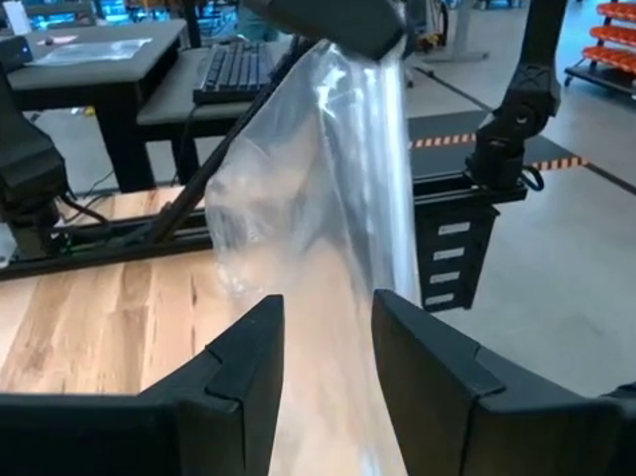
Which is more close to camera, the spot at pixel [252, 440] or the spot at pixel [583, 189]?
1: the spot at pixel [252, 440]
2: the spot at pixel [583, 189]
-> 1: the spot at pixel [252, 440]
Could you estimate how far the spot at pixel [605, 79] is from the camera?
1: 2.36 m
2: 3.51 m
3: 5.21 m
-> 2: 3.51 m
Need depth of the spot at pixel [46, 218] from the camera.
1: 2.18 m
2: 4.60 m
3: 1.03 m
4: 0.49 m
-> 4: 0.49 m
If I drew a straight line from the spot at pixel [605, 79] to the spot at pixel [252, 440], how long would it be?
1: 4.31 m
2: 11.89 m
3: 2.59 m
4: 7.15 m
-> 1: 4.31 m
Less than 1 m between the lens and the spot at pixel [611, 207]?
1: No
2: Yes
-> 1: No
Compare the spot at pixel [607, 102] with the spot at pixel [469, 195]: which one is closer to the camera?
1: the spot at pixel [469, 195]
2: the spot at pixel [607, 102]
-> 1: the spot at pixel [469, 195]
